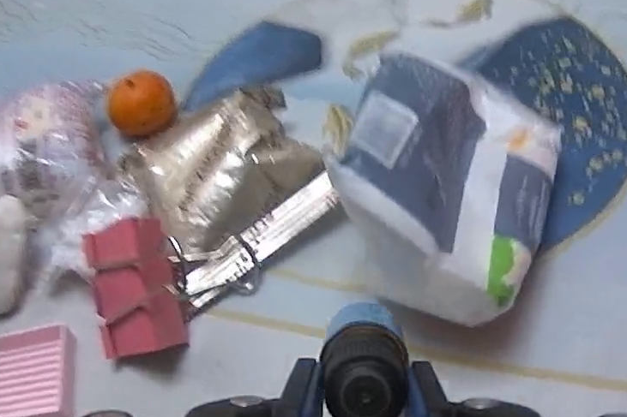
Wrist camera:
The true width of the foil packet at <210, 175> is 0.07 m.
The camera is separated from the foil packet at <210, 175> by 0.27 m.
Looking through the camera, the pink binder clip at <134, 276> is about 0.23 m away.
